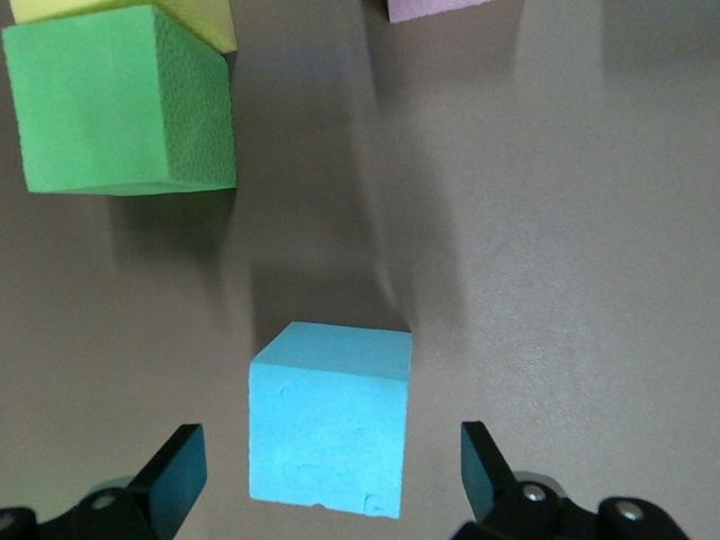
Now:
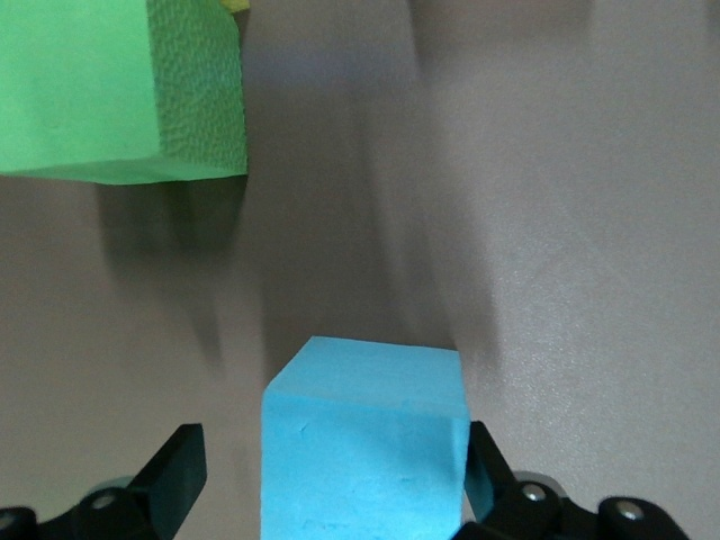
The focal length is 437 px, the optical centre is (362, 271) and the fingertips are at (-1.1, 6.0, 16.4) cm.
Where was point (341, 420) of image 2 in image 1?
[312, 384]
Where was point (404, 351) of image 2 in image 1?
[365, 333]
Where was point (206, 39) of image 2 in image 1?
[202, 81]
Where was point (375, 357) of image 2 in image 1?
[341, 337]
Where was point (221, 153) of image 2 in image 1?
[214, 172]
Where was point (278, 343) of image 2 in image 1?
[264, 327]
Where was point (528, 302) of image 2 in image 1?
[467, 292]
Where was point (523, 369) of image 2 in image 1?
[464, 347]
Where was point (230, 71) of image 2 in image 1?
[221, 103]
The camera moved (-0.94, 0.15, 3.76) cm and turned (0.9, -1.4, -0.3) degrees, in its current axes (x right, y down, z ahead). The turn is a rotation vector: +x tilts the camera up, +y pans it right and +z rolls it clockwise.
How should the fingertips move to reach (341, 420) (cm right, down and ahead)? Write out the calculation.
Same point in image 1: (312, 384)
Lens distortion: small
Corrected for the turn = (312, 384) rotated by (-0.9, 1.4, 0.3) degrees = (322, 391)
Shift in y = 391 - 420 = -29 px
Pixels from centre = 391 - 271 = 120 px
Depth = (focal length × move down - pixels from centre × move ahead) / shift = (437 × 0.15 - 120 × 3.76) / (-29) = (65.55 - 451.2) / (-29) = -385.65 / (-29) = 13.3 cm
Right of the camera = (x - centre x) × depth / focal length = (341 - 362) × 13.3 / 437 = -0.6 cm
Down from the camera = (y - centre y) × depth / focal length = (420 - 271) × 13.3 / 437 = 4.5 cm
From the fingertips = (right, down, depth) - fingertips = (-0.6, 4.5, 13.3) - (-1.1, 6.0, 16.4) = (0.5, -1.5, -3.1) cm
Between the fingers? maybe
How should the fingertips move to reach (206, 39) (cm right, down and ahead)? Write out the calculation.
Same point in image 1: (202, 81)
Lens distortion: small
Corrected for the turn = (202, 81) rotated by (-0.9, 1.4, 0.3) degrees = (216, 90)
Shift in y = 90 - 39 = 51 px
Pixels from centre = 90 - 271 = -181 px
Depth = (focal length × move down - pixels from centre × move ahead) / shift = (437 × 0.15 - (-181) × 3.76) / 51 = (65.55 - (-680.56)) / 51 = 746.11 / 51 = 14.6 cm
Right of the camera = (x - centre x) × depth / focal length = (206 - 362) × 14.6 / 437 = -5.2 cm
Down from the camera = (y - centre y) × depth / focal length = (39 - 271) × 14.6 / 437 = -7.8 cm
From the fingertips = (right, down, depth) - fingertips = (-5.2, -7.8, 14.6) - (-1.1, 6.0, 16.4) = (-4.1, -13.8, -1.8) cm
Between the fingers? no
